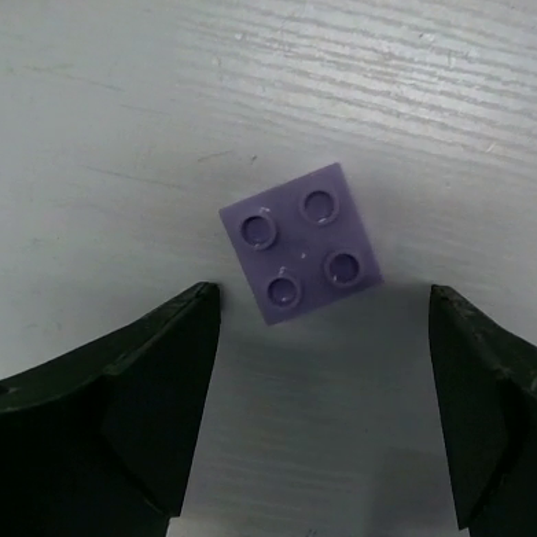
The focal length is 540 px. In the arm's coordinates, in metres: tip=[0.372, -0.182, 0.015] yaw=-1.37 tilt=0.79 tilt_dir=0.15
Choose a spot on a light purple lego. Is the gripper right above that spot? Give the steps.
Light purple lego: at (298, 236)
Where the gripper would land: (321, 296)
Offset right in the image ~ -0.005 m
Offset up in the image ~ 0.018 m
Image right, in the arm's axes = (cos(yaw), sin(yaw)) = (cos(-1.37), sin(-1.37)) = (0.199, -0.980)
Image up, in the arm's axes = (-sin(yaw), cos(yaw)) = (0.980, 0.199)
Move = offset right * image right + offset up * image up = -0.005 * (0.199, -0.980) + 0.018 * (0.980, 0.199) = (0.017, 0.008) m
Target = tip + move = (0.372, -0.182) + (0.017, 0.008) = (0.389, -0.174) m
Distance to move = sqrt(0.017**2 + 0.008**2) = 0.019 m
Lined up (within 0.02 m)? 0.019 < 0.02, so yes
